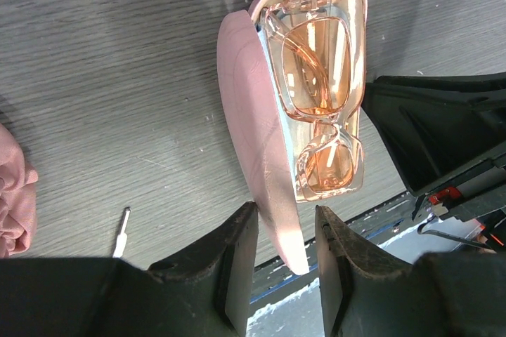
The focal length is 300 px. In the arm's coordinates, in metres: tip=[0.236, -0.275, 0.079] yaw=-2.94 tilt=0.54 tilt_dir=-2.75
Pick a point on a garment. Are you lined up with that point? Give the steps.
Garment: at (13, 173)
Going straight down, the gripper lands at: (233, 137)
Gap right in the picture ≈ -0.099 m
Gap up in the picture ≈ 0.032 m, after correcting for the viewing angle (in raw pixels, the point is below the landing spot)
Picture right, in the arm's axes = (cos(yaw), sin(yaw)) = (cos(-2.94), sin(-2.94)) = (-0.980, -0.200)
Picture up, in the arm's axes = (-sin(yaw), cos(yaw)) = (0.200, -0.980)
Move = gap right × picture right + gap up × picture up = -0.099 × (-0.980, -0.200) + 0.032 × (0.200, -0.980) = (0.103, -0.012) m
New position = tip + move = (0.236, -0.275) + (0.103, -0.012) = (0.339, -0.287) m
Length of the move = √(0.103² + (-0.012)²) = 0.104 m
Lined up (within 0.02 m)? 0.104 ≥ 0.02, so no
